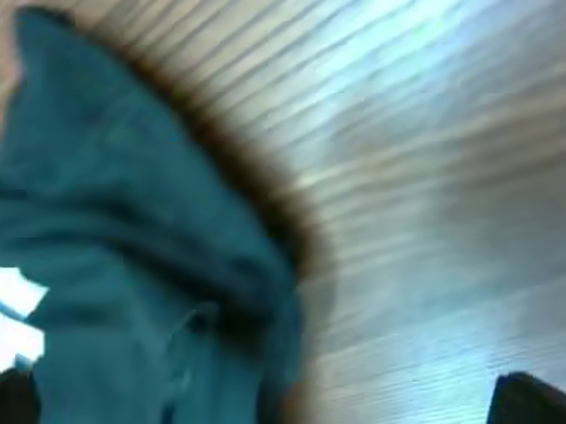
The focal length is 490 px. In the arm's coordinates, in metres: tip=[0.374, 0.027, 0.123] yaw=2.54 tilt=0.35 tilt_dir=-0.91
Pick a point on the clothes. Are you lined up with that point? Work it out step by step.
Clothes: at (133, 295)
Spot straight below the gripper: (366, 201)
Gap right in the image ≈ -0.097 m
Gap up in the image ≈ -0.044 m
Image right, in the arm's axes = (cos(yaw), sin(yaw)) = (cos(2.54), sin(2.54)) = (-0.824, 0.566)
Image up, in the arm's axes = (-sin(yaw), cos(yaw)) = (-0.566, -0.824)
Move = gap right × image right + gap up × image up = -0.097 × (-0.824, 0.566) + (-0.044) × (-0.566, -0.824) = (0.105, -0.019) m
New position = tip + move = (0.374, 0.027) + (0.105, -0.019) = (0.479, 0.008) m
Distance to move = √(0.105² + (-0.019)²) = 0.107 m
Lined up (within 0.02 m)? 0.107 ≥ 0.02, so no
